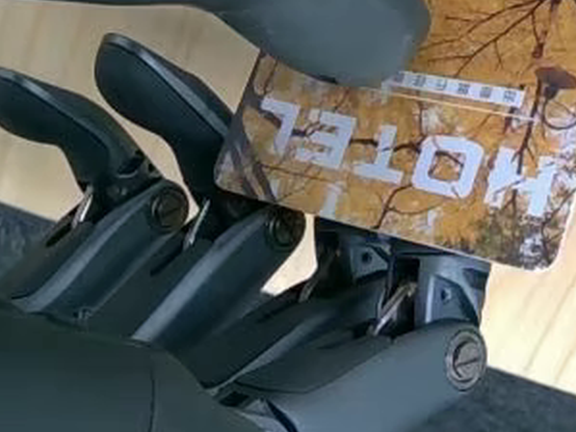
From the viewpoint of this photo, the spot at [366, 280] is fourteen centimetres away.
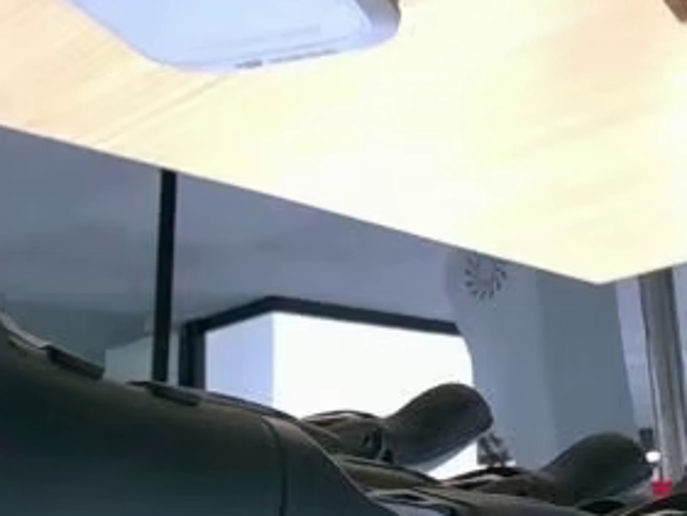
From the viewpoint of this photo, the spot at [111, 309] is three hundred ninety-four centimetres away.
